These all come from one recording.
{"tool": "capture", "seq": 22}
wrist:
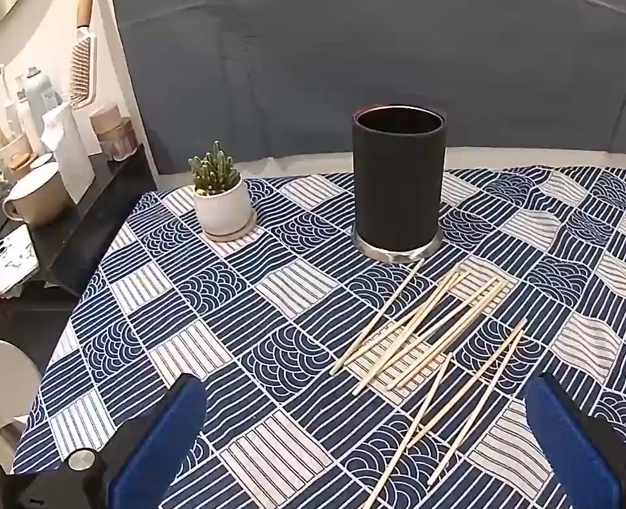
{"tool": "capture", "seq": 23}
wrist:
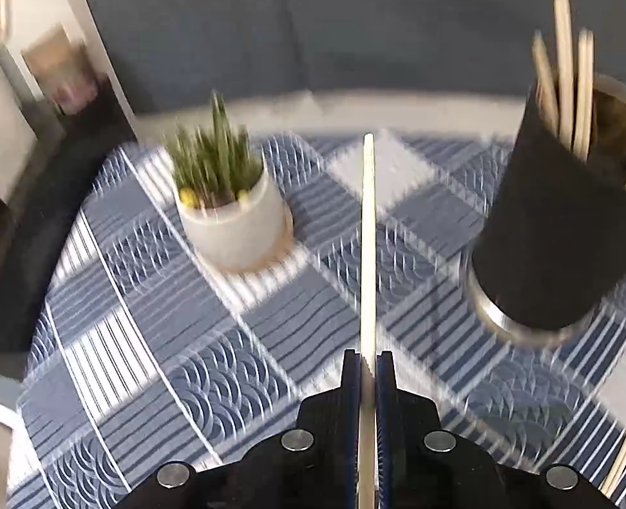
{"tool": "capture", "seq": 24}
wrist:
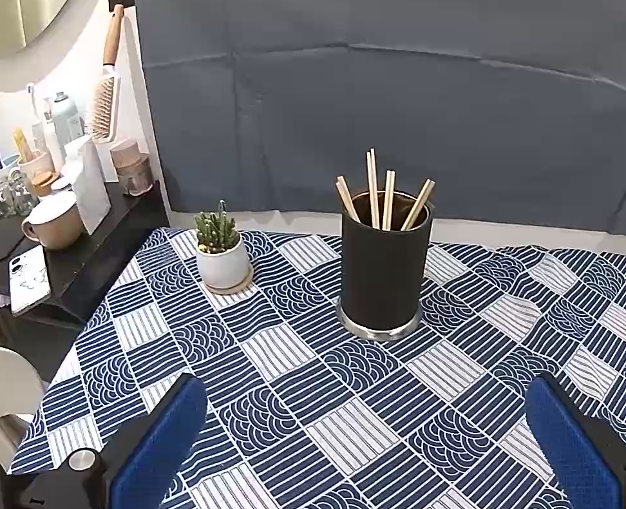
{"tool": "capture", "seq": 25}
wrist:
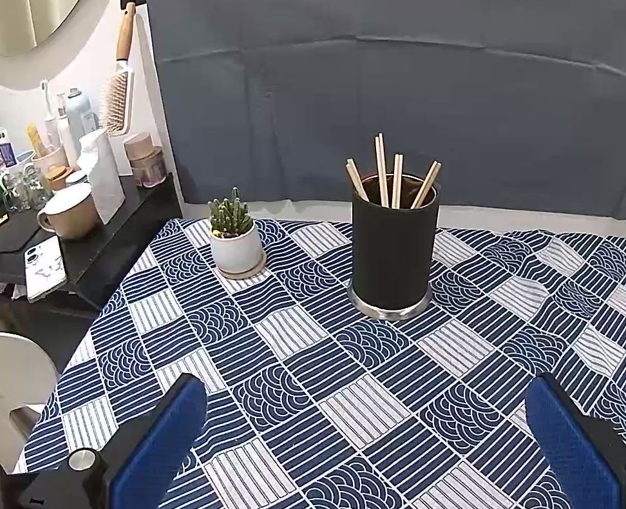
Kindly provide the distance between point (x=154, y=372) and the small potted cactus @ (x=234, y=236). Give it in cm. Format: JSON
{"value_cm": 22.3}
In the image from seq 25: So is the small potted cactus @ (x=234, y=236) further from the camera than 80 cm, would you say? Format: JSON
{"value": false}
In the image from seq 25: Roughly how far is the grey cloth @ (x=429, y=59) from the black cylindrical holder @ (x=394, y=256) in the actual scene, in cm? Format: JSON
{"value_cm": 34.2}
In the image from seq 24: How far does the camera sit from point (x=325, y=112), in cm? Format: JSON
{"value_cm": 61.7}
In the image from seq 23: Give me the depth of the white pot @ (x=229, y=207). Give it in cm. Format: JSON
{"value_cm": 26.2}
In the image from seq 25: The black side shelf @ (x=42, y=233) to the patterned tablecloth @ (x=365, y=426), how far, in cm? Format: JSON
{"value_cm": 66.5}
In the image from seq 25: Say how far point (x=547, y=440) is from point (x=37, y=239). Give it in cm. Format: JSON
{"value_cm": 79.6}
